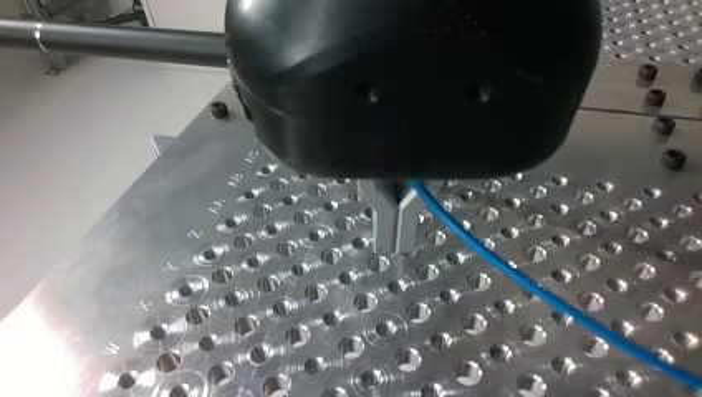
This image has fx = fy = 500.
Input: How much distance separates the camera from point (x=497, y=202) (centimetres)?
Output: Roughly 22.9cm from the viewpoint.
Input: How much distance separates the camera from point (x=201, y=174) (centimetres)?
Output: Roughly 25.6cm from the viewpoint.
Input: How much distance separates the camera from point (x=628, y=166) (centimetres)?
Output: Roughly 24.3cm from the viewpoint.
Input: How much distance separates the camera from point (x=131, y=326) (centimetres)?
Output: Roughly 18.8cm from the viewpoint.
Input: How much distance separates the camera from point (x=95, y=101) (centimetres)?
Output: Roughly 171.6cm from the viewpoint.
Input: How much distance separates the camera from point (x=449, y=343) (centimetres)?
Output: Roughly 17.6cm from the viewpoint.
